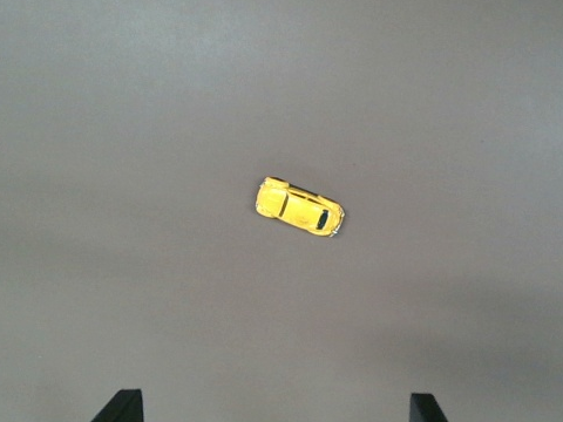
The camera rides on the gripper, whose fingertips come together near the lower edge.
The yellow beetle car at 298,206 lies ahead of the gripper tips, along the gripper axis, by 390 mm.
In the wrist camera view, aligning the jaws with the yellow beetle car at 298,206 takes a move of 0 mm right and 52 mm up.
